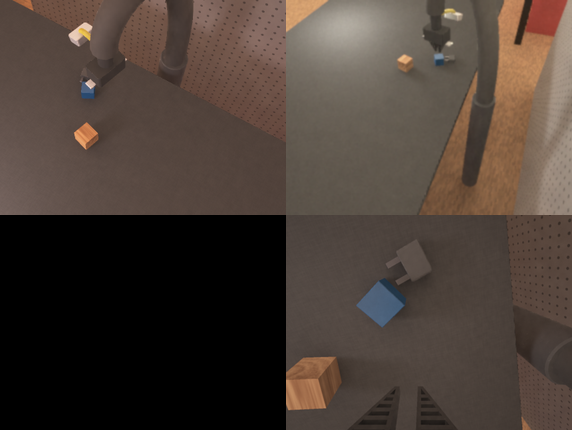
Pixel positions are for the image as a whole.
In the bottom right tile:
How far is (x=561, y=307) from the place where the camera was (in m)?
0.57

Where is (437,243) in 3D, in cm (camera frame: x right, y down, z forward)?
(1.0, -9.5, 18.7)

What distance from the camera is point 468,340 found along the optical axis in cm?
23.8

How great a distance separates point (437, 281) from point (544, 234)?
0.57 metres

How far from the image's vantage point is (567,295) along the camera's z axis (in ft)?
1.74

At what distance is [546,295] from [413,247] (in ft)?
2.14

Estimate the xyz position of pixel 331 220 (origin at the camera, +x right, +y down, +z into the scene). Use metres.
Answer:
(-0.109, -0.114, 0.167)

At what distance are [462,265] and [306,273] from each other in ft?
0.64

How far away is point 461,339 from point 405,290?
110mm

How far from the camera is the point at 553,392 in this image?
74.7 cm

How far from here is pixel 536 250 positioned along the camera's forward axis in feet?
1.98

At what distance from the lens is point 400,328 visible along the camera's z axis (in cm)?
22.1

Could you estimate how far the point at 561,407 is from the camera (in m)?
0.72

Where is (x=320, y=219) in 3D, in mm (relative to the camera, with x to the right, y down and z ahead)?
(-121, -115, 166)

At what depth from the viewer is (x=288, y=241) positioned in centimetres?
17.0

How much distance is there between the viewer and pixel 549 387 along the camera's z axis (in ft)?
2.50

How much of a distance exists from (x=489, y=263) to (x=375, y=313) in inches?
6.11

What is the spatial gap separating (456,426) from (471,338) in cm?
18.5
